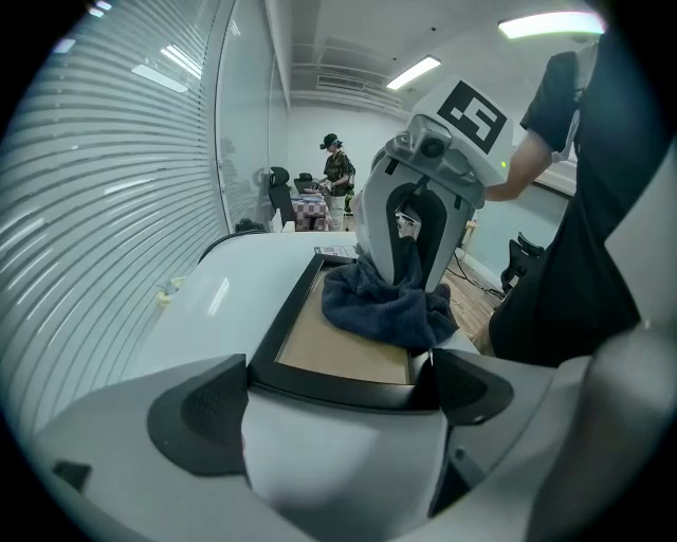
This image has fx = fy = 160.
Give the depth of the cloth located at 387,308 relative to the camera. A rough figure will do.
11 cm.
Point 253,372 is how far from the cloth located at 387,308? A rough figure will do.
9 cm.
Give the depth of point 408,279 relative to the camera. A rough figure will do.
11 cm.
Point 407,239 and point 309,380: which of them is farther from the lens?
Point 407,239.
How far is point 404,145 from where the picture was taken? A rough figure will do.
10 cm.
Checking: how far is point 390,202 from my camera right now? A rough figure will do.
11 cm.
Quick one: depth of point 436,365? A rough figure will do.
8 cm.
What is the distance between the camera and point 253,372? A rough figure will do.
8 cm.
